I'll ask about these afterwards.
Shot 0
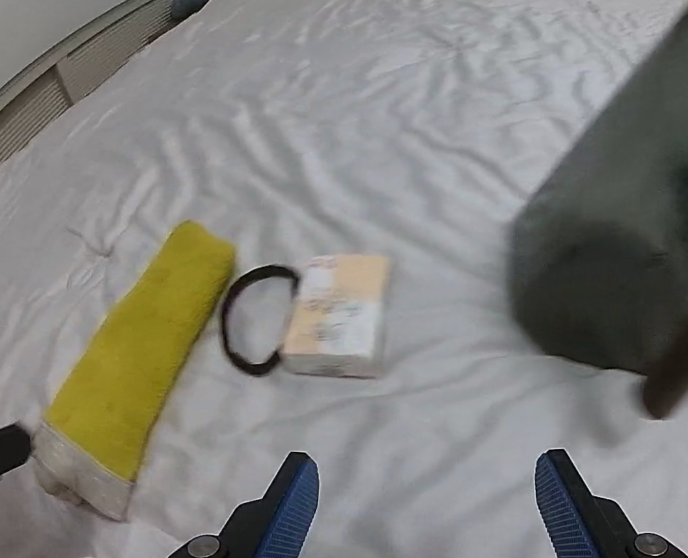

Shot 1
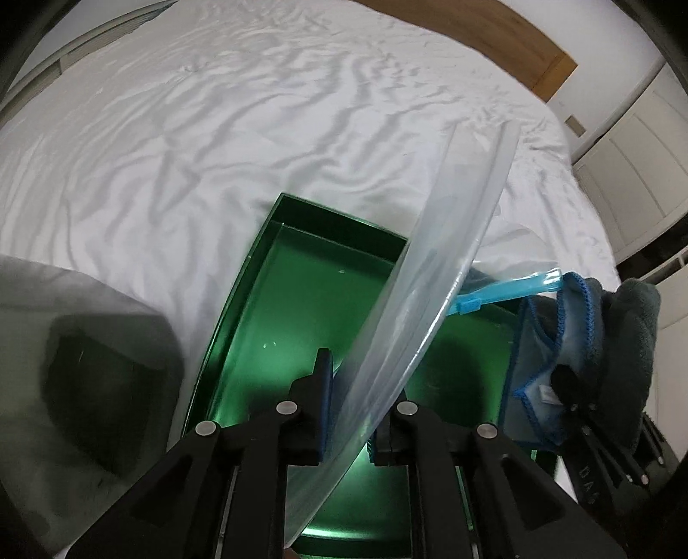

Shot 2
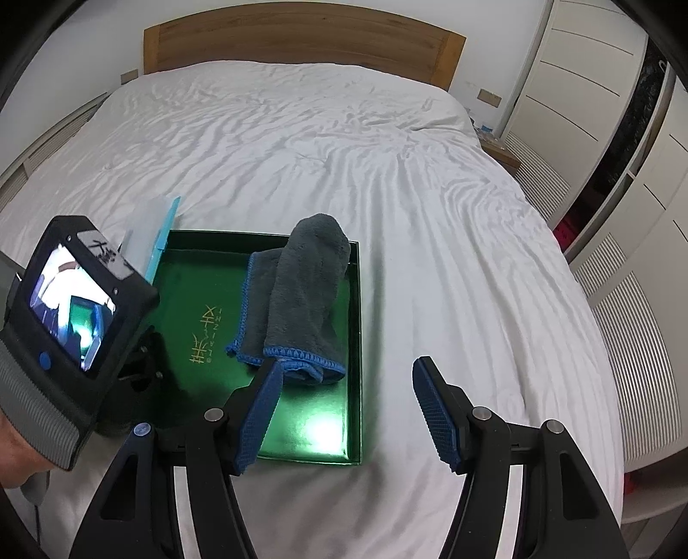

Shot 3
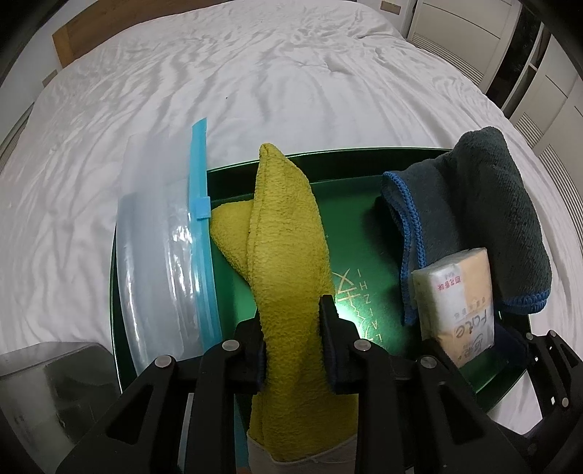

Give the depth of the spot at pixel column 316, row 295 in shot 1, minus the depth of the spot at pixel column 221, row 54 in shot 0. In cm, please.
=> -39.5
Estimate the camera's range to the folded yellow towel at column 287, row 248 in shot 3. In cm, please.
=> 10.1
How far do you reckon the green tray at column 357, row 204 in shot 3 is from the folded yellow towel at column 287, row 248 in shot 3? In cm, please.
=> 7.5
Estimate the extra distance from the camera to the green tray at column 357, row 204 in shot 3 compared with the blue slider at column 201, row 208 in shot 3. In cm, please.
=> 3.5
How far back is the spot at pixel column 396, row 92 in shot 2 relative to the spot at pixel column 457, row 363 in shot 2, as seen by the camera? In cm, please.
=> 48.1
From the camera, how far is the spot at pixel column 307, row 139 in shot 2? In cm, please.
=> 43.3
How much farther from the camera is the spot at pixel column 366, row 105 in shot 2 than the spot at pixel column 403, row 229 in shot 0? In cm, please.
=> 37.6
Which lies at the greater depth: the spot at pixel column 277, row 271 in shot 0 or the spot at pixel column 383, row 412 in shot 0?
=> spot at pixel column 277, row 271 in shot 0
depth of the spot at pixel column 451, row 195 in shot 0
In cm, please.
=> 27.8
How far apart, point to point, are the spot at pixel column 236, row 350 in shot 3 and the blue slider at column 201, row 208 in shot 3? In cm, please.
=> 7.8
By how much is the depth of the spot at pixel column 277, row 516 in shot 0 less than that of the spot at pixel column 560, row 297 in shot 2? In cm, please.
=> 21.0
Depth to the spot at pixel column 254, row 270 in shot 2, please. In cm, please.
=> 19.9
